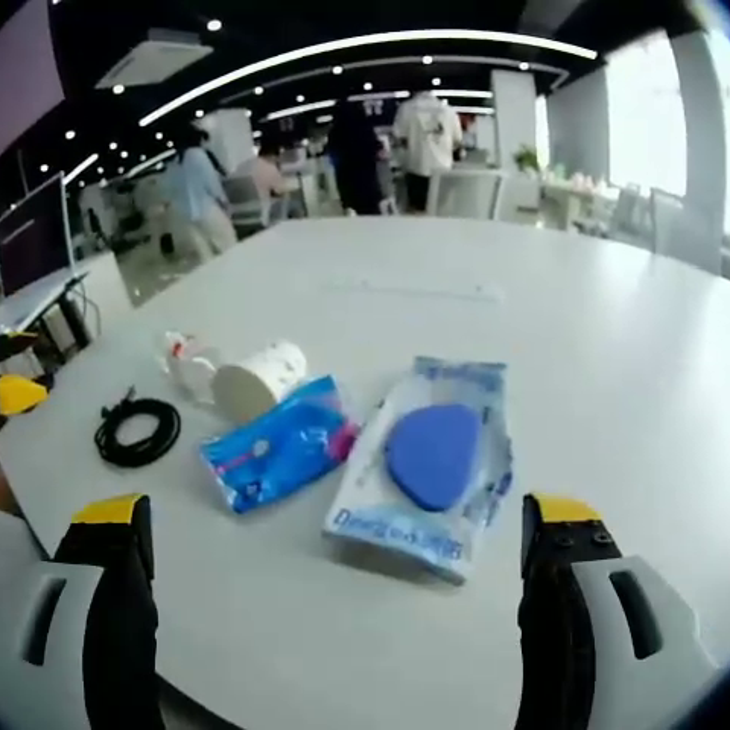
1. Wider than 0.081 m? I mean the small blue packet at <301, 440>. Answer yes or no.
no
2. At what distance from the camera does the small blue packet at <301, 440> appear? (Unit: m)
roughly 0.259 m
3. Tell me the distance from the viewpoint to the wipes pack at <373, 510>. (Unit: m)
roughly 0.205 m
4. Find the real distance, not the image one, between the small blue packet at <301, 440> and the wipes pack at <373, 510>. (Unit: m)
roughly 0.085 m
